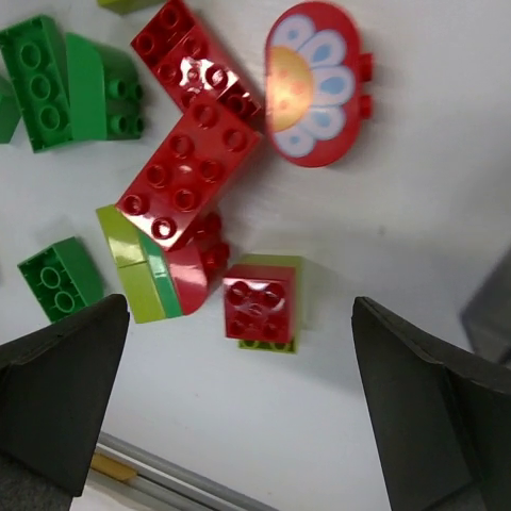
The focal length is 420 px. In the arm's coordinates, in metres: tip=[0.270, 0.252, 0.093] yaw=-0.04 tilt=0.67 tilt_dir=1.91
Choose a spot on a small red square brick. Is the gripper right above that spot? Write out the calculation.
Small red square brick: at (261, 301)
Where the gripper would land: (270, 270)
Gap right in the picture ≈ -0.003 m
Gap up in the picture ≈ -0.012 m
Picture right, in the arm's axes = (cos(yaw), sin(yaw)) = (cos(-0.04), sin(-0.04)) = (0.999, -0.040)
Picture up, in the arm's axes = (-sin(yaw), cos(yaw)) = (0.040, 0.999)
Move = gap right × picture right + gap up × picture up = -0.003 × (0.999, -0.040) + (-0.012) × (0.040, 0.999) = (-0.003, -0.012) m
Target = tip + move = (0.270, 0.252) + (-0.003, -0.012) = (0.267, 0.240) m
Distance to move = √((-0.003)² + (-0.012)²) = 0.012 m
Lined up (within 0.02 m)? 0.012 < 0.02, so yes
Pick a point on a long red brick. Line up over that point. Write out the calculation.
Long red brick: at (176, 187)
Where the gripper would land: (270, 270)
Gap right in the picture ≈ -0.039 m
Gap up in the picture ≈ 0.037 m
Picture right, in the arm's axes = (cos(yaw), sin(yaw)) = (cos(-0.04), sin(-0.04)) = (0.999, -0.040)
Picture up, in the arm's axes = (-sin(yaw), cos(yaw)) = (0.040, 0.999)
Move = gap right × picture right + gap up × picture up = -0.039 × (0.999, -0.040) + 0.037 × (0.040, 0.999) = (-0.037, 0.039) m
Target = tip + move = (0.270, 0.252) + (-0.037, 0.039) = (0.233, 0.291) m
Distance to move = √((-0.037)² + 0.039²) = 0.054 m
Lined up to begin with (within 0.02 m)? 0.054 ≥ 0.02, so no
